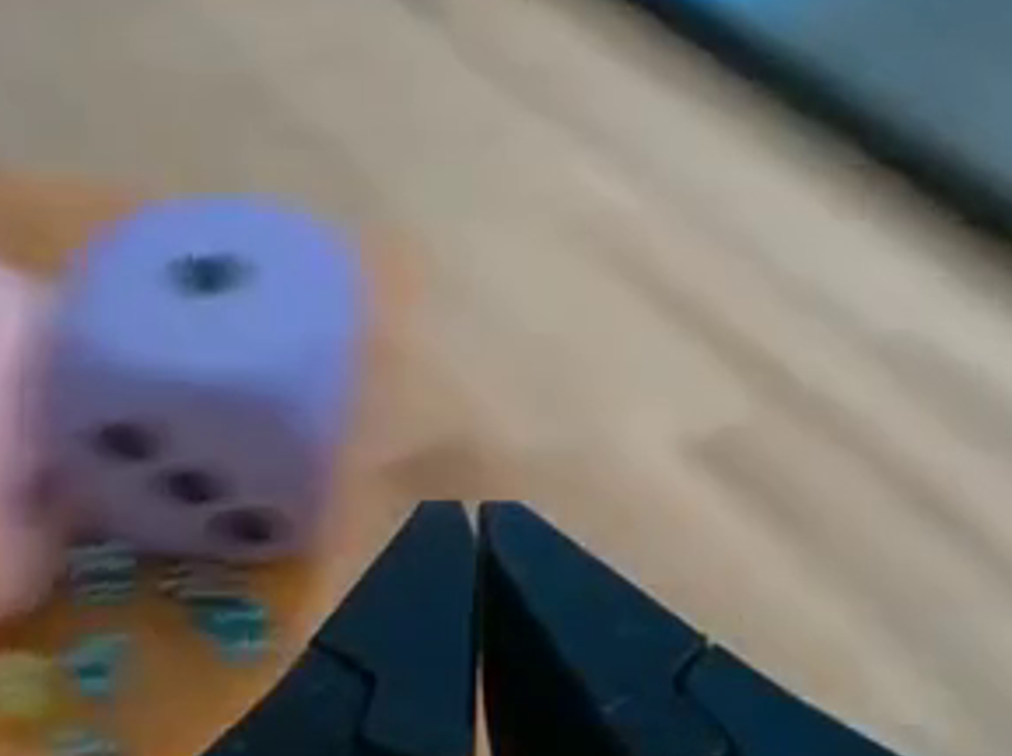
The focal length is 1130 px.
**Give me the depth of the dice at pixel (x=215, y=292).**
31.6 cm

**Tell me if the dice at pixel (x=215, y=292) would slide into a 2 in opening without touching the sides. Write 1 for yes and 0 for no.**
0

